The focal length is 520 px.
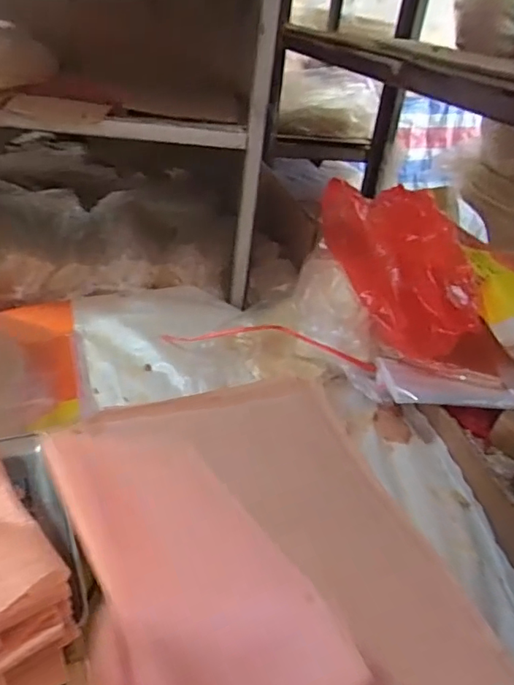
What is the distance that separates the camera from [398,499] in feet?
2.278

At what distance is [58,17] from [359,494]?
118.8 centimetres

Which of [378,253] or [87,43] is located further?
[87,43]

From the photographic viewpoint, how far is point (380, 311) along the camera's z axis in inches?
33.40

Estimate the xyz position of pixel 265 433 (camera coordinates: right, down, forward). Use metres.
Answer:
(0.012, 0.130, 0.747)

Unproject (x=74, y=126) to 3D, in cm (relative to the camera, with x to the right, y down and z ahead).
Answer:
(-30.0, -35.3, 85.8)

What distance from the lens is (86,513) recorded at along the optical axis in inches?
12.72

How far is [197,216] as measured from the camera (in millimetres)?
1418

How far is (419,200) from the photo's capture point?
0.995 metres

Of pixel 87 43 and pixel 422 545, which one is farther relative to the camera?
pixel 87 43

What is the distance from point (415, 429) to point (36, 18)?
1.179 m

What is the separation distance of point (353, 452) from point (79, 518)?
50.2 cm

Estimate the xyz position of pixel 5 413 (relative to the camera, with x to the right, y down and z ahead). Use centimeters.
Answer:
(-33.9, 9.6, 70.7)

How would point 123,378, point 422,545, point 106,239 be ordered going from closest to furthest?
1. point 422,545
2. point 123,378
3. point 106,239

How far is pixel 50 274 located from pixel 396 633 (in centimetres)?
83.9

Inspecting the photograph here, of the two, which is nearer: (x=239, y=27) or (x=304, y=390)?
(x=304, y=390)

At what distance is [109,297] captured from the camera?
101.6 cm

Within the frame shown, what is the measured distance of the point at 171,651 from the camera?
318 millimetres

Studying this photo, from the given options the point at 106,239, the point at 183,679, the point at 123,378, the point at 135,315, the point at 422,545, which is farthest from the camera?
the point at 106,239

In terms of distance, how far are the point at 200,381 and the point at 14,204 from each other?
0.655 metres

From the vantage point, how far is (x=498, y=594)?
616 millimetres

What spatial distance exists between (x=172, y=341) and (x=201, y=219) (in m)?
0.600

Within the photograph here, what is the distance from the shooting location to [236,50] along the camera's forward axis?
3.736 ft
